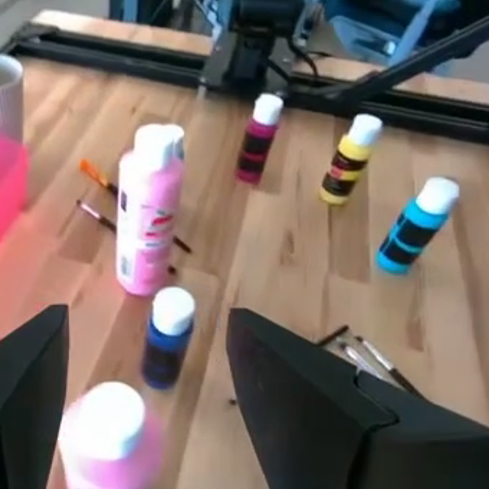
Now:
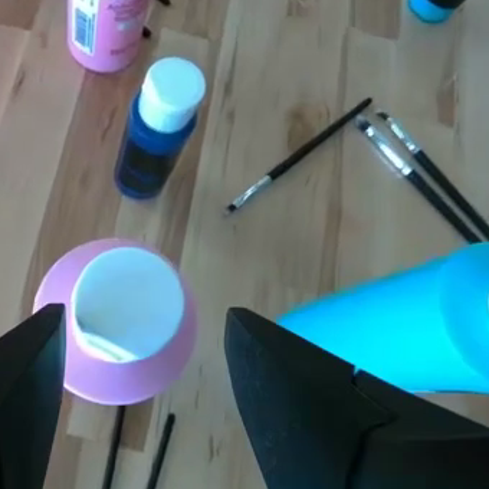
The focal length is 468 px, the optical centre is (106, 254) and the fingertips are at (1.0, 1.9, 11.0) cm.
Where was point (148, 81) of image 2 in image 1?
[157, 299]
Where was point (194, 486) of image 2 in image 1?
out of view
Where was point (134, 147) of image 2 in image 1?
[151, 346]
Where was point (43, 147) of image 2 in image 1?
[89, 343]
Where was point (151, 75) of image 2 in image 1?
[159, 296]
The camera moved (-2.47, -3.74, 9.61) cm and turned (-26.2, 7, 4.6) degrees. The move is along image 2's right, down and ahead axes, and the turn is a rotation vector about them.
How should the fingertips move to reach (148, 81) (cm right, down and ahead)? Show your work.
Match in image 1: (157, 299)
Lens distortion: small
Without the rotation = (157, 299) rotated by (26.2, -7, -4.6) degrees = (95, 75)
Shift in x = 95 − 148 = -53 px
Pixels from centre = 95 − 106 = -11 px
Depth = (focal length × move right − pixels from centre × move ahead) ÷ shift = (468 × (-2.47) − (-11) × 9.61) ÷ (-53) = (-1155.96 − (-105.71)) ÷ (-53) = -1050.25 ÷ (-53) = 19.8 cm
Right of the camera = (x − centre x) × depth ÷ focal length = (148 − 106) × 19.8 ÷ 468 = 1.8 cm
Down from the camera = (y − centre y) × depth ÷ focal length = (81 − 254) × 19.8 ÷ 468 = -7.3 cm
From the fingertips = (right, down, depth) − fingertips = (1.8, -7.3, 19.8) − (1.0, 1.9, 11.0) = (0.8, -9.2, 8.8) cm
Between the fingers? no
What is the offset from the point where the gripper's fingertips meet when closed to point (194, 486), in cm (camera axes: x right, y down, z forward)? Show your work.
Match in image 1: out of view, so can't triangulate
Depth by eye ≈ 25.2 cm
Right of the camera = (x − centre x) × depth ÷ focal length = (194 − 106) × 25.2 ÷ 468 = 4.7 cm
Down from the camera = (y − centre y) × depth ÷ focal length = (486 − 254) × 25.2 ÷ 468 = 12.5 cm
From the fingertips = (right, down, depth) − fingertips = (4.7, 12.5, 25.2) − (1.0, 1.9, 11.0) = (3.7, 10.6, 14.2) cm
Between the fingers? no
